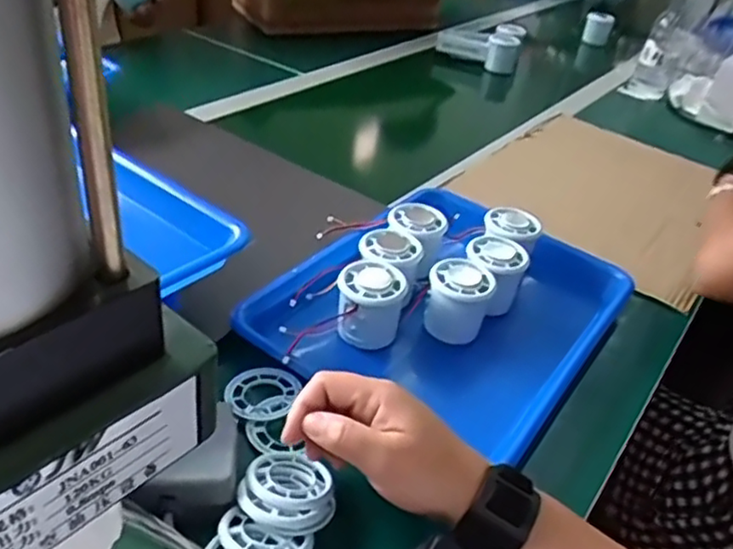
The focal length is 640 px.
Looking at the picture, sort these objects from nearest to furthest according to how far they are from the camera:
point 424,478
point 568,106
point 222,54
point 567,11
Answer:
point 424,478
point 222,54
point 568,106
point 567,11

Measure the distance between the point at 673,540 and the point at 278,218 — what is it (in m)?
0.640

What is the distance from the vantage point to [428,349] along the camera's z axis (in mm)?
606

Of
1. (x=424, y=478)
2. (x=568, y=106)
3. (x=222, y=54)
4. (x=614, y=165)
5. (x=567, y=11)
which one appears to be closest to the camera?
(x=424, y=478)

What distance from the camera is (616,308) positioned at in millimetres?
667

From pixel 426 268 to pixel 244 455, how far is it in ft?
0.815

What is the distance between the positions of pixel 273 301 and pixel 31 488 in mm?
421

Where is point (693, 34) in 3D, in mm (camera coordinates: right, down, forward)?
(733, -539, 1444)

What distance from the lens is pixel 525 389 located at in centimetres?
62.7

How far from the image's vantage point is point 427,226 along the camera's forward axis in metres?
0.622

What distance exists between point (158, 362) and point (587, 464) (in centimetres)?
85.0

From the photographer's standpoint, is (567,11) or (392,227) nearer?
(392,227)

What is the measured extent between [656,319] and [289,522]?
1.625 ft

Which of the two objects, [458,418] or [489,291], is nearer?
[489,291]

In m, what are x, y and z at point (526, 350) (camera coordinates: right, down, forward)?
(0.159, 0.075, 0.638)

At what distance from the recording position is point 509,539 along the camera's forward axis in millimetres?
363

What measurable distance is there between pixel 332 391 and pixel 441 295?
0.187 meters

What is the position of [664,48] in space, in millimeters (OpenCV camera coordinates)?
(589, -446, 1272)

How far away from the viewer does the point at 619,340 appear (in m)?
0.768

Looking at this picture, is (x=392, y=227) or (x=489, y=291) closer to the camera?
(x=489, y=291)

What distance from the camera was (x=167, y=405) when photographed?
17.5 centimetres

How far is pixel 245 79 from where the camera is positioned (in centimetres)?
118.1

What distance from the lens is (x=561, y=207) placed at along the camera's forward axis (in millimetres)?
1195
